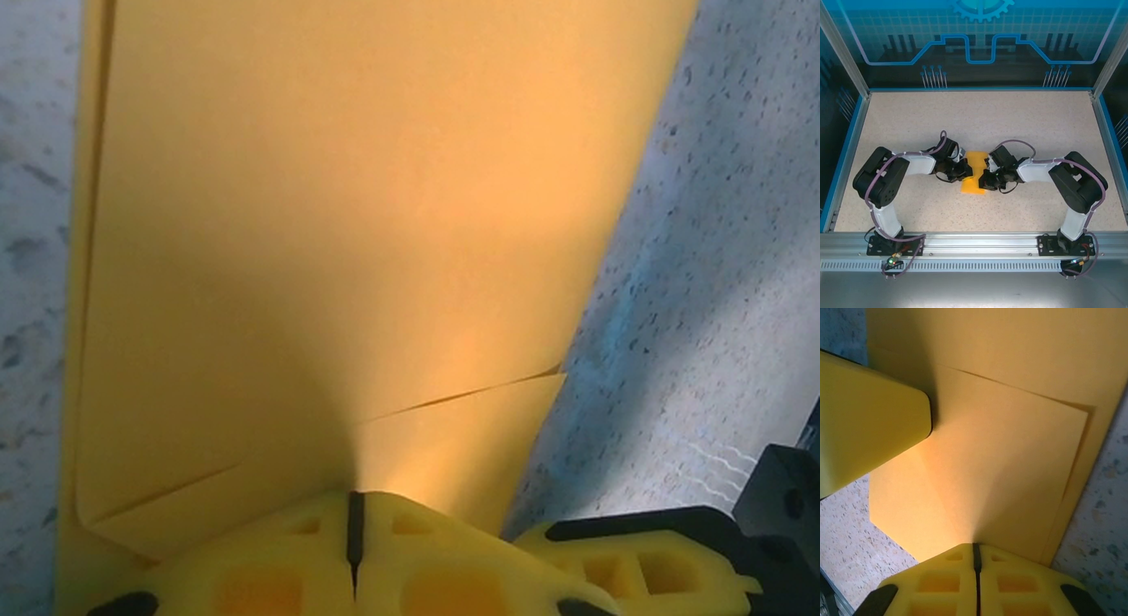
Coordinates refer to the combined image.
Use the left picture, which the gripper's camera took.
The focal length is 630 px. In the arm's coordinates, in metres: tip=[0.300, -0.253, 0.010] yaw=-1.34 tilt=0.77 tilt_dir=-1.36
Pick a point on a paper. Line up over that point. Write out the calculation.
Paper: pixel (362, 180)
Going straight down, the gripper lands at: (344, 516)
Error right in the picture ≈ 0.003 m
Error up in the picture ≈ 0.052 m
Picture right, in the arm's axes = (cos(yaw), sin(yaw)) = (cos(-1.34), sin(-1.34)) = (0.229, -0.973)
Picture up, in the arm's axes = (-sin(yaw), cos(yaw)) = (0.973, 0.229)
Move = error right × picture right + error up × picture up = 0.003 × (0.229, -0.973) + 0.052 × (0.973, 0.229) = (0.051, 0.009) m
Goal = tip + move = (0.300, -0.253) + (0.051, 0.009) = (0.351, -0.244) m
Length of the move = √(0.051² + 0.009²) = 0.052 m
Lined up before the move (within 0.02 m)? 0.052 ≥ 0.02, so no
